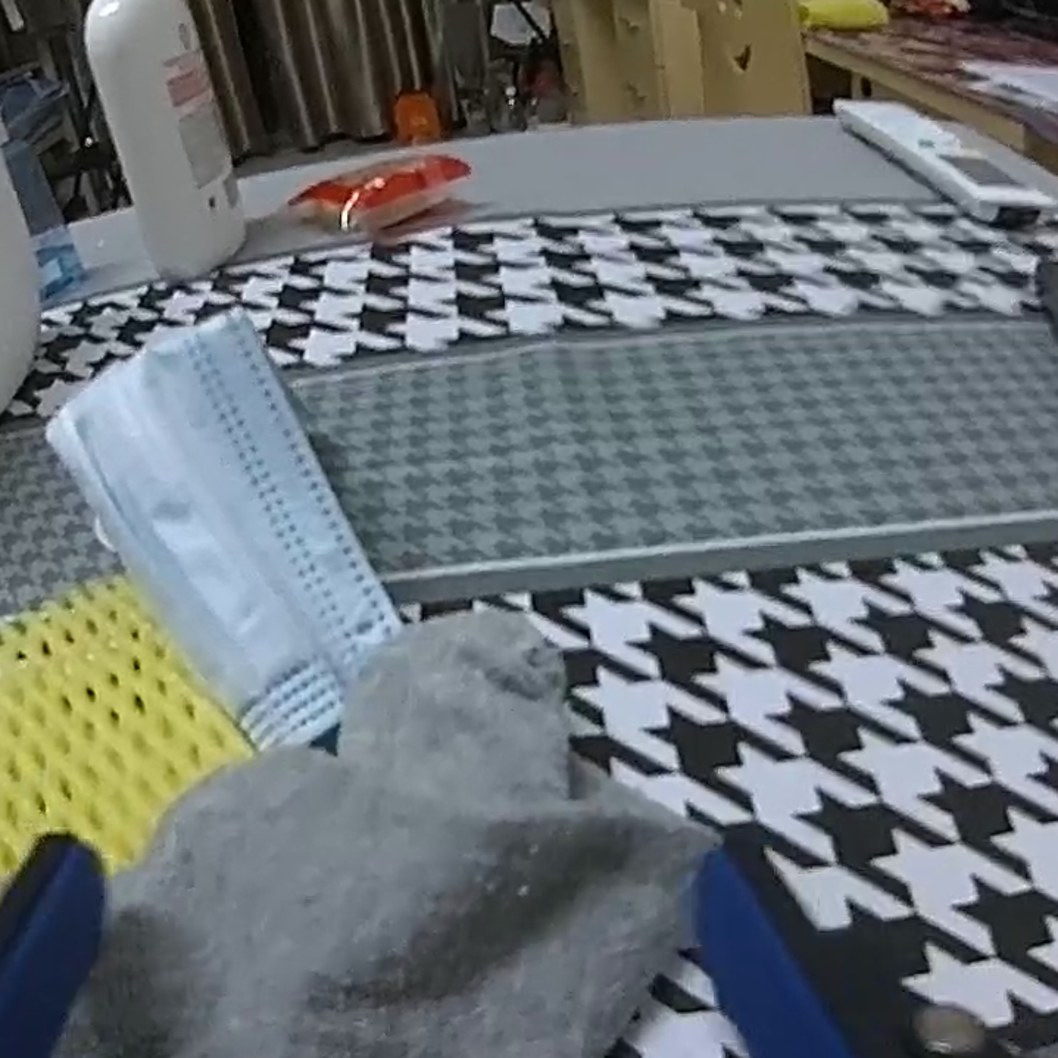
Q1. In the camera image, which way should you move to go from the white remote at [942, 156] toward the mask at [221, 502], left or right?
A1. Left

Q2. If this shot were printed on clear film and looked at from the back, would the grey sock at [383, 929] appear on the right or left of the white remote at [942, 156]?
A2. Right

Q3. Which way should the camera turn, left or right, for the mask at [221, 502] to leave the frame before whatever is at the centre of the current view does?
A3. Right

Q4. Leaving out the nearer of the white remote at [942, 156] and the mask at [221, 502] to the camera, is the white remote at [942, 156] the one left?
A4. Yes

